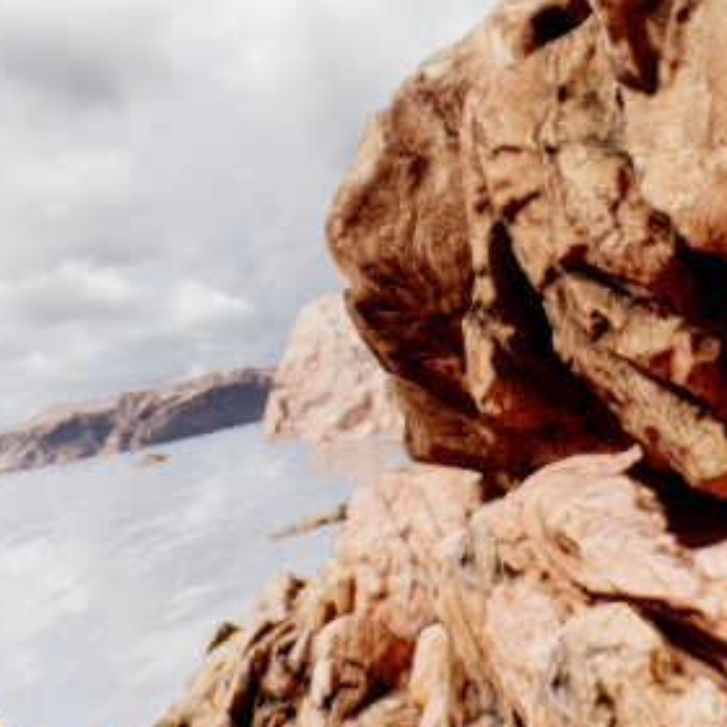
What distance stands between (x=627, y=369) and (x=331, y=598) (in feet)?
109

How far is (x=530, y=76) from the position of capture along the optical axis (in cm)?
1480

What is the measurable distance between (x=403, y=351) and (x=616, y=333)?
59.5 ft

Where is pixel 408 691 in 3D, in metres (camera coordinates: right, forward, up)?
(2.27, 37.53, -13.27)

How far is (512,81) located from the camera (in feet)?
48.6

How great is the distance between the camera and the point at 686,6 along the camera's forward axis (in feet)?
31.5

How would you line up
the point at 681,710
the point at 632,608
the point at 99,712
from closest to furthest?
the point at 681,710 < the point at 632,608 < the point at 99,712

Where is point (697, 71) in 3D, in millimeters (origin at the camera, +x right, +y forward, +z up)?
(4262, 9669, 3715)

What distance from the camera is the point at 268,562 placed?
7963 centimetres

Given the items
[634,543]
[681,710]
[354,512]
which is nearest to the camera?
[634,543]

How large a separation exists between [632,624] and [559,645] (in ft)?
8.32

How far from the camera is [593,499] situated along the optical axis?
21.0m

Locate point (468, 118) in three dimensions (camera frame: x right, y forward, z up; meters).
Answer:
(2.08, 15.34, 4.78)

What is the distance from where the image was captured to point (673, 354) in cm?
1173

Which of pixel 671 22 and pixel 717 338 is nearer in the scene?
pixel 671 22

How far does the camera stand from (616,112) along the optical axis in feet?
41.4

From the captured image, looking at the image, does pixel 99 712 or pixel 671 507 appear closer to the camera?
pixel 671 507

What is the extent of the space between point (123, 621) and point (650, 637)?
194 ft

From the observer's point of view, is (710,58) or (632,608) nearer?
(710,58)

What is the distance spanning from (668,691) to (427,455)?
53.5 ft

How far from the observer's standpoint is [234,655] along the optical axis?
156 ft

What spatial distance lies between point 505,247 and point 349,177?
14.1m

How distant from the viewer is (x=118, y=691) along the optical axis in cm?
5690
